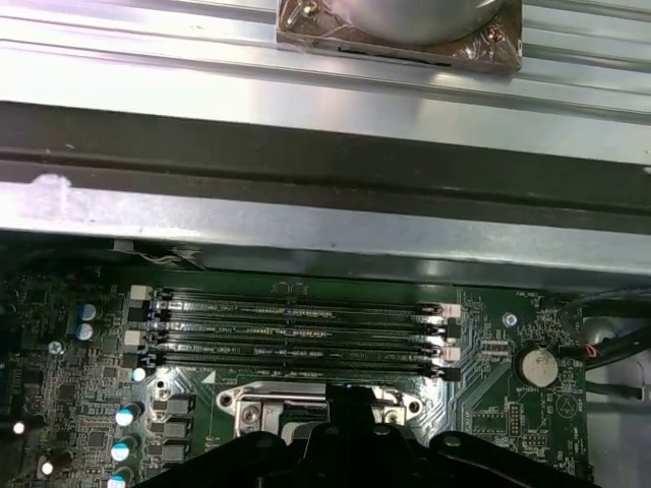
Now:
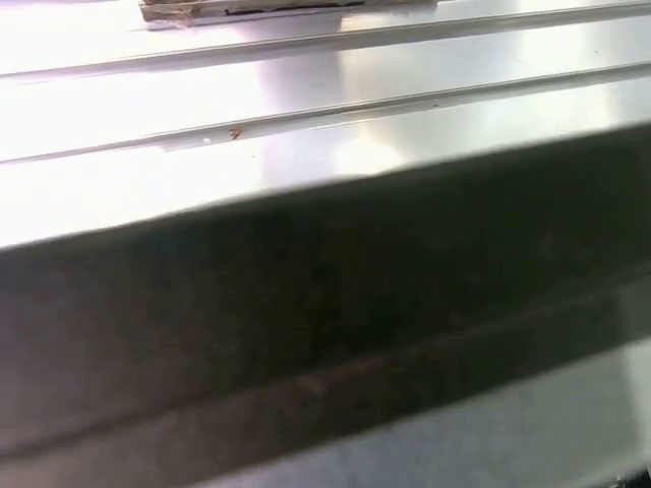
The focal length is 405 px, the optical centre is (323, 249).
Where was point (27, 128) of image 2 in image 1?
[170, 99]
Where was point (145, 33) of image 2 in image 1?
[274, 50]
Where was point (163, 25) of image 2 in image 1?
[288, 48]
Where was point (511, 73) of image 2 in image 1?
[562, 151]
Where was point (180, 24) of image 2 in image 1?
[301, 50]
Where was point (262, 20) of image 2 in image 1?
[365, 61]
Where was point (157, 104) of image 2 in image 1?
[266, 104]
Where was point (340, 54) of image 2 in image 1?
[419, 101]
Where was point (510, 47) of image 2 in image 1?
[567, 129]
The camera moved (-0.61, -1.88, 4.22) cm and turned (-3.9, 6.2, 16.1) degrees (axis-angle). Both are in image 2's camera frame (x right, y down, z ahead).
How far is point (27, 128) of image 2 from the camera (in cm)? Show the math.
In image 1: (170, 99)
Lens distortion: small
Corrected for the turn = (170, 99) rotated by (3.9, -6.2, -16.1) degrees = (70, 117)
Parallax in x = 70 - 27 = 43 px
Pixels from centre = 70 - 323 = -253 px
Depth = (focal length * move right - pixels from centre * move ahead) / parallax = (405 * (-0.61) - (-253) * 4.22) / 43 = (-247.05 - (-1067.66)) / 43 = 820.61 / 43 = 19.1 cm
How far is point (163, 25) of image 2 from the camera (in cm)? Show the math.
In image 1: (288, 48)
Lens distortion: small
Corrected for the turn = (288, 48) rotated by (3.9, -6.2, -16.1) degrees = (180, 33)
Parallax in x = 180 - 163 = 17 px
Pixels from centre = 180 - 323 = -143 px
Depth = (focal length * move right - pixels from centre * move ahead) / parallax = (405 * (-0.61) - (-143) * 4.22) / 17 = (-247.05 - (-603.46)) / 17 = 356.41 / 17 = 21.0 cm
